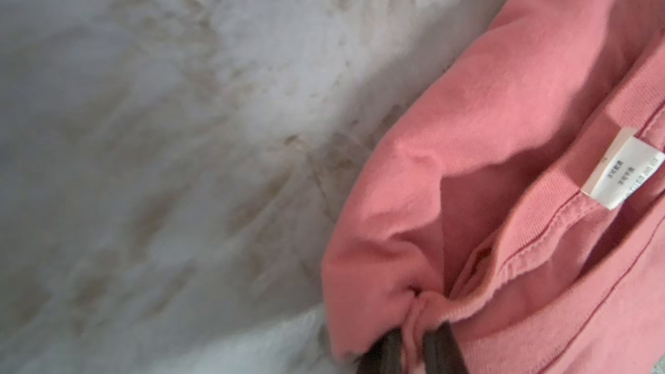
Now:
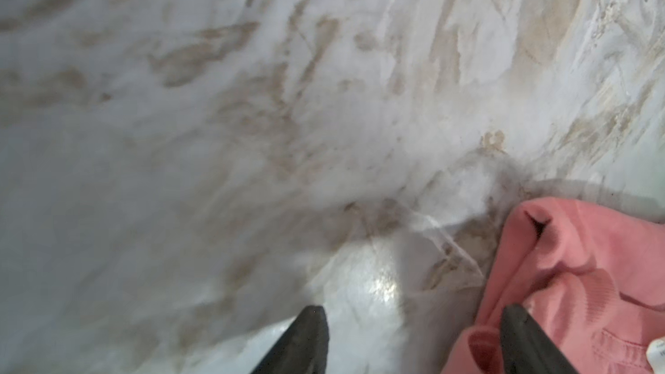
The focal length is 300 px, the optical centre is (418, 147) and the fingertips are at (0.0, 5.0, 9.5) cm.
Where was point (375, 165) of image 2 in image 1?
[320, 93]
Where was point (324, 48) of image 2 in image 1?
out of view
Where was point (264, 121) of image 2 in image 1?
[174, 26]
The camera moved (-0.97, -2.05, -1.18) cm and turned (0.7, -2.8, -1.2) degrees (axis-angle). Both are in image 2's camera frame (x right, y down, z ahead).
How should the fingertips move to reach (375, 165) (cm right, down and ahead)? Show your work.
In image 1: (320, 93)
Lens distortion: small
Corrected for the turn = (320, 93) rotated by (-0.7, 2.8, 1.2) degrees = (337, 96)
Disparity in y = 96 − 165 = -69 px
Pixels from centre = 96 − 147 = -51 px
Depth = (focal length × move down − pixels from centre × move ahead) ÷ disparity = (300 × (-2.05) − (-51) × (-1.18)) ÷ (-69) = (-615 − 60.18) ÷ (-69) = -675.18 ÷ (-69) = 9.8 cm
Right of the camera = (x − centre x) × depth ÷ focal length = (375 − 418) × 9.8 ÷ 300 = -1.4 cm
Down from the camera = (y − centre y) × depth ÷ focal length = (165 − 147) × 9.8 ÷ 300 = 0.6 cm
From the fingertips = (right, down, depth) − fingertips = (-1.4, 0.6, 9.8) − (0.0, 5.0, 9.5) = (-1.4, -4.4, 0.3) cm
Would closing now pinch that exact spot? no
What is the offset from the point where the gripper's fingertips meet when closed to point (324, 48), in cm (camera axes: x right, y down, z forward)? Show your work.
In image 1: out of view, so can't triangulate
Depth ≈ 8.9 cm
Right of the camera = (x − centre x) × depth ÷ focal length = (324 − 418) × 8.9 ÷ 300 = -2.8 cm
Down from the camera = (y − centre y) × depth ÷ focal length = (48 − 147) × 8.9 ÷ 300 = -2.9 cm
From the fingertips = (right, down, depth) − fingertips = (-2.8, -2.9, 8.9) − (0.0, 5.0, 9.5) = (-2.8, -7.9, -0.6) cm
Would closing now pinch that exact spot? no
